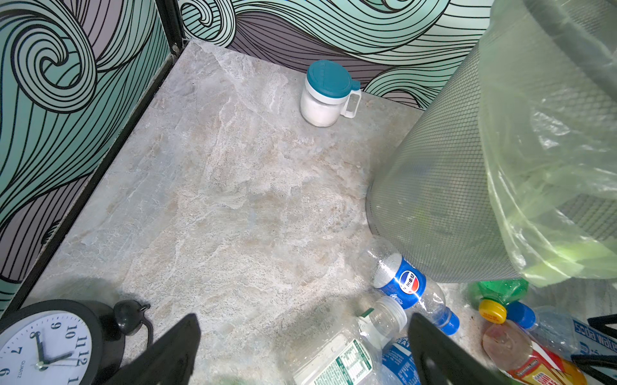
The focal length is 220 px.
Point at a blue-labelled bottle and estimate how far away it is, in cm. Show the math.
Location: (380, 263)
Edges: (397, 301), (422, 273)
Span in the image = √((422 - 397)² + (301 - 273)²) = 38 px
Actual span ≈ 4.9 cm
Depth = focal length · actual span / span in the image = 220 · 4.9 / 38 = 28.4 cm
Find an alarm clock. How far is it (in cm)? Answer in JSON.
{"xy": [61, 337], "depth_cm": 20.9}
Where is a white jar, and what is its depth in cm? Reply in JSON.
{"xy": [331, 86], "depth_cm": 37.6}
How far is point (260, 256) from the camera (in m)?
0.310
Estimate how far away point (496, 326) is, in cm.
32.7
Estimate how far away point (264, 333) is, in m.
0.273
